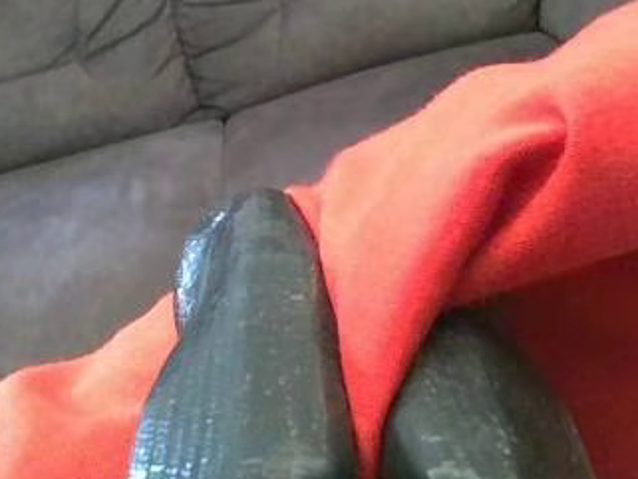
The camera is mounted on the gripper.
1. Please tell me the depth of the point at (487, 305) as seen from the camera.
7.0 centimetres
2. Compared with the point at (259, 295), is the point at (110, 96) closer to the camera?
no
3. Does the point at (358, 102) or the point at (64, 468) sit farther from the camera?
the point at (358, 102)
